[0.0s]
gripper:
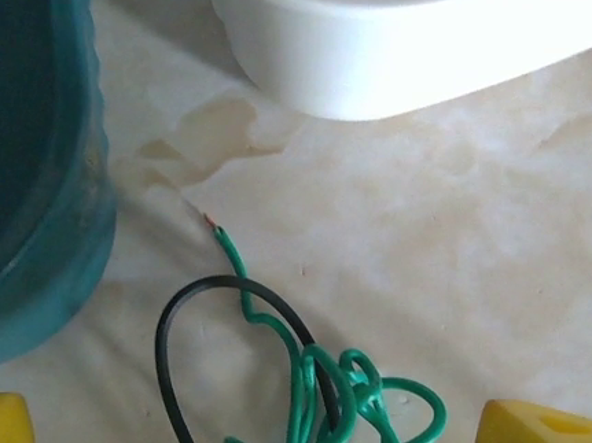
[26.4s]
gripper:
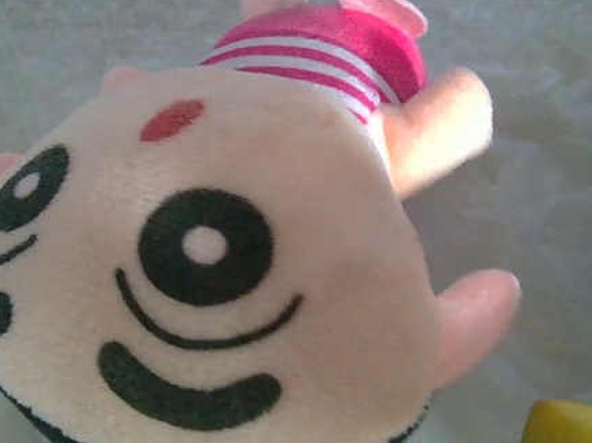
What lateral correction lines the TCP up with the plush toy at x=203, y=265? 0.3 inches left
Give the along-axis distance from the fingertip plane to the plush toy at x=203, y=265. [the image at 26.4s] about 0.4 inches
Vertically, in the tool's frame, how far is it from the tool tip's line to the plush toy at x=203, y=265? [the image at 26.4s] 1.0 inches up
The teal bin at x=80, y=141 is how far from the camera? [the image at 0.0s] about 4.0 inches
